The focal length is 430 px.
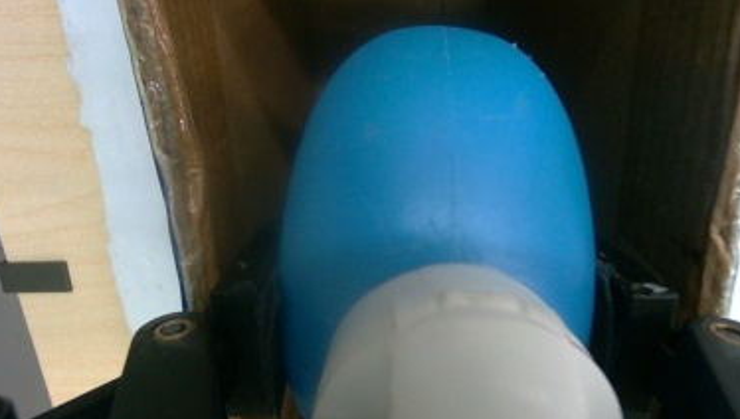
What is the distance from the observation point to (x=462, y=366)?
0.051m

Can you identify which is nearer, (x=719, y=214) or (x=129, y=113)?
(x=719, y=214)

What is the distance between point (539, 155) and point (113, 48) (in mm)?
238

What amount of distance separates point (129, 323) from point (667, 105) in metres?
0.294

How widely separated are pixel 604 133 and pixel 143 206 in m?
0.238

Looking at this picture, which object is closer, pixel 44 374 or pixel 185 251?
pixel 185 251

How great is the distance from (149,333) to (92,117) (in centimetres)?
22.1

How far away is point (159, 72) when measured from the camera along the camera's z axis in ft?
0.231

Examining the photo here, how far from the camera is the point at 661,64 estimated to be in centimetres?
8.6

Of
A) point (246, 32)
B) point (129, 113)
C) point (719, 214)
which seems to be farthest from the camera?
point (129, 113)

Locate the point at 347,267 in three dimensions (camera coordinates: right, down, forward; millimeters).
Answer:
(-4, 10, 73)

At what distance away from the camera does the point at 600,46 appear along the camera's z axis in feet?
0.307

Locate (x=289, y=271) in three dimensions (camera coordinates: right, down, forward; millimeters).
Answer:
(-15, 11, 79)

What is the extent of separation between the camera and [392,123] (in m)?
0.073

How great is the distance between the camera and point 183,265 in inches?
3.01

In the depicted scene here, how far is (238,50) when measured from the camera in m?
0.107

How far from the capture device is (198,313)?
72 mm

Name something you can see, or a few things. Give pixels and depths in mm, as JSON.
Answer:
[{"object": "blue bottle", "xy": [436, 178], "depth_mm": 71}]
